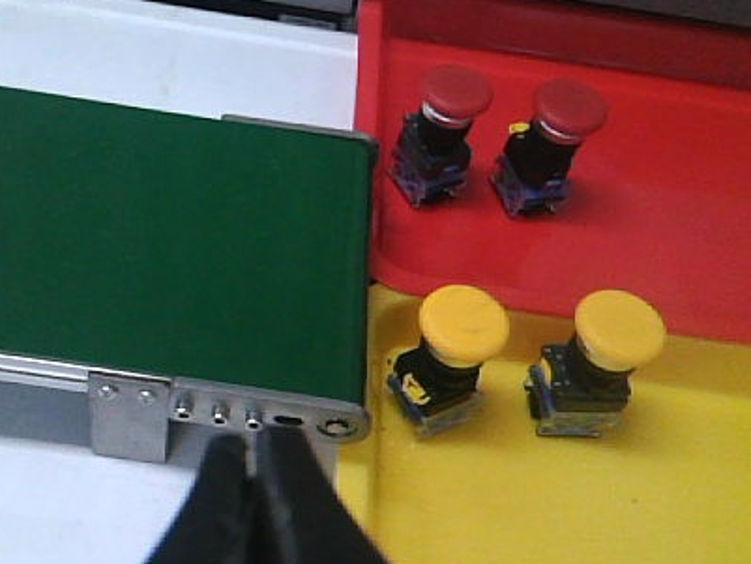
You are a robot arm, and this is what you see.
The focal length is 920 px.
Pushing the red tray at (712, 203) rightward: does that bring it nearer the image centre? Answer: no
To tow the red tray at (712, 203) further from the centre of the photo, which side of it should the rope be tied to, left or right? Answer: right
If the picture were mirrored top-to-bottom, would the red button at (457, 90) then sit nearer the top edge than the yellow button at (463, 319)? Answer: no
